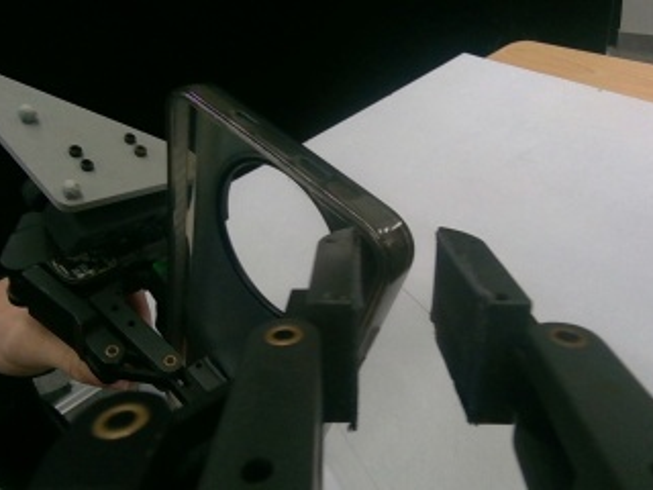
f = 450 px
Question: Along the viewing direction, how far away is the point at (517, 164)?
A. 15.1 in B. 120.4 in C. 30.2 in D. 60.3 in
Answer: A.

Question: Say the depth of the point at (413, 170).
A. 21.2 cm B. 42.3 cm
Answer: B.

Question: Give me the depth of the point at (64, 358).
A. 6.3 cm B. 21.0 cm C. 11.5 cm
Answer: B.

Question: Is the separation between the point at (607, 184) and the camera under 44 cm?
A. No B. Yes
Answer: B.

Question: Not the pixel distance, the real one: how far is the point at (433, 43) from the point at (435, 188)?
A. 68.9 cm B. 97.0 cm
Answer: B.

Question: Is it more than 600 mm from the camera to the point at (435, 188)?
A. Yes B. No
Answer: B.

